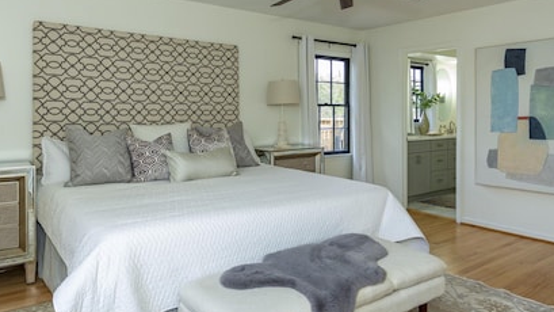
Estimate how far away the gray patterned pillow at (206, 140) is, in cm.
363.6
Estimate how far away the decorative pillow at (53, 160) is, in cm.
313.9
